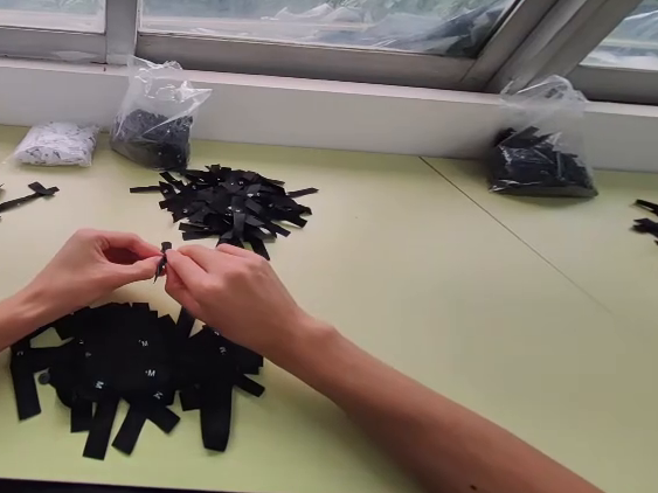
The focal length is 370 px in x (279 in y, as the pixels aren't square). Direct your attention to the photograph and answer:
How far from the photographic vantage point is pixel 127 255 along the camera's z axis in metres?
0.320

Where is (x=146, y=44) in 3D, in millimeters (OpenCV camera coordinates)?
(-285, -467, 519)

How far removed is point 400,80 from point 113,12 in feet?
1.945

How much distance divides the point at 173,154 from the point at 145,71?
0.549ft

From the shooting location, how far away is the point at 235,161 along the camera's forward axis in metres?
0.664

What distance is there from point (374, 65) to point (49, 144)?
0.647m

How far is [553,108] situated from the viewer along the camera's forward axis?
72.4 centimetres

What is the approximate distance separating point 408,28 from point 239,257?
0.655m

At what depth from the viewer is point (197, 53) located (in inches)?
23.41

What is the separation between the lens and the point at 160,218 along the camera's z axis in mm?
437

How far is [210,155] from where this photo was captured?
25.70 inches

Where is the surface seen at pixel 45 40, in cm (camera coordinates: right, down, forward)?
(-42.6, -43.5, 40.8)

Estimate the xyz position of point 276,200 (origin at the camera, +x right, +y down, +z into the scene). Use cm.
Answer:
(-6.2, -7.9, 52.9)

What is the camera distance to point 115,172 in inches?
18.59

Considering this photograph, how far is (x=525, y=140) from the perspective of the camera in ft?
2.493

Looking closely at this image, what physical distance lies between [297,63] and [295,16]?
23.2 cm

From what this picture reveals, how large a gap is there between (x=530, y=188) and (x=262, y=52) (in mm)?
539

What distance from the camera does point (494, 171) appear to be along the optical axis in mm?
775
